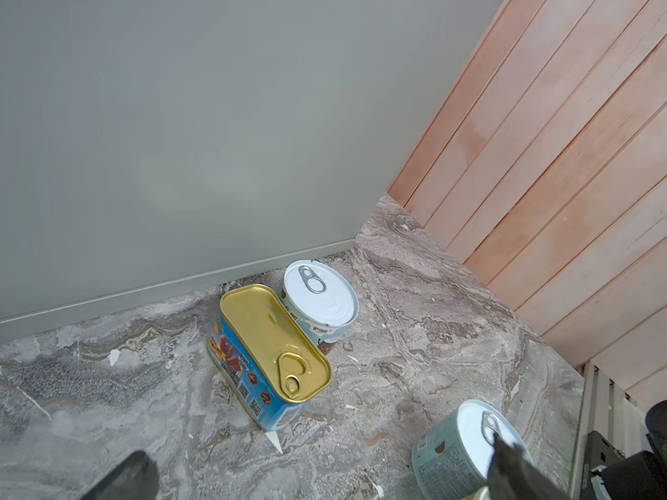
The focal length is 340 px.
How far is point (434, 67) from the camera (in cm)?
33.1
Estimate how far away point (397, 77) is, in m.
0.304
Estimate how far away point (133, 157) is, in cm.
19.6
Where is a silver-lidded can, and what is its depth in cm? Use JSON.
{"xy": [317, 294], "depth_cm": 30.6}
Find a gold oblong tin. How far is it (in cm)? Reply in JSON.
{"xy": [296, 369], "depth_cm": 25.5}
